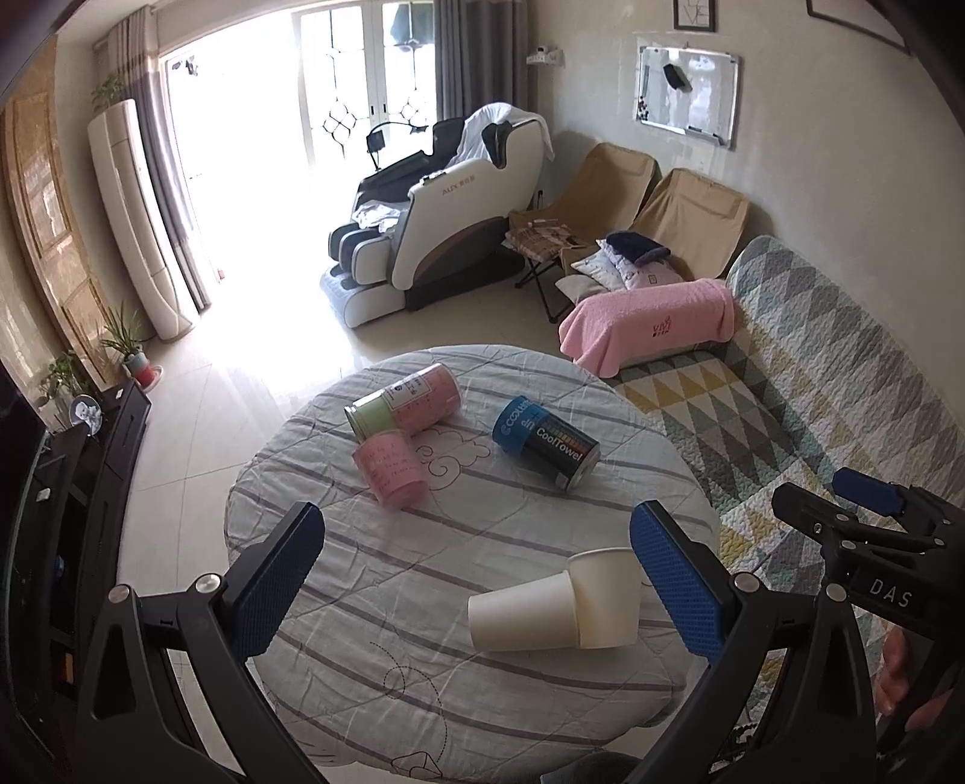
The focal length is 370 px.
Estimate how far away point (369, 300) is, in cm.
180.1
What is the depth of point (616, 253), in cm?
131.1
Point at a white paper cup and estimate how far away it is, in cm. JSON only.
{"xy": [604, 578], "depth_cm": 27.6}
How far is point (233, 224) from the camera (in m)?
2.332
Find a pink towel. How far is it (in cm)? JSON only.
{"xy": [614, 327], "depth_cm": 91.2}
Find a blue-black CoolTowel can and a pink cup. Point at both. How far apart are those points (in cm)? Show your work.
Blue-black CoolTowel can: at (531, 433), depth ≈ 39.5 cm
Pink cup: at (386, 458), depth ≈ 37.3 cm
Gap across the image ≈ 15.3 cm
Depth gap = 39.5 - 37.3 = 2.2 cm
Straight-line distance = √(gap across the image² + depth gap²) = √(15.3² + 2.2²) = 15.5 cm
